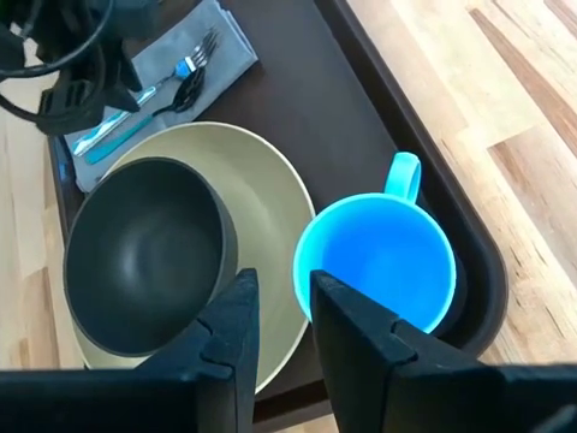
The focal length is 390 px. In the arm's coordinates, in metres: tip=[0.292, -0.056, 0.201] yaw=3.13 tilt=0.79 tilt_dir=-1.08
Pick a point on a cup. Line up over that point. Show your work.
Cup: at (375, 261)
Where the gripper would land: (389, 323)
Gap right in the image ≈ 0.000 m
Gap up in the image ≈ 0.039 m
Image right, in the arm's axes = (cos(yaw), sin(yaw)) = (cos(3.13), sin(3.13)) = (-1.000, 0.012)
Image up, in the arm's axes = (-sin(yaw), cos(yaw)) = (-0.012, -1.000)
Move = gap right · image right + gap up · image up = 0.000 · (-1.000, 0.012) + 0.039 · (-0.012, -1.000) = (0.000, -0.039) m
New position = tip + move = (0.292, -0.056) + (0.000, -0.039) = (0.292, -0.095) m
Distance to move = √(0.000² + (-0.039)²) = 0.039 m
Lined up already (within 0.02 m)? 0.039 ≥ 0.02, so no
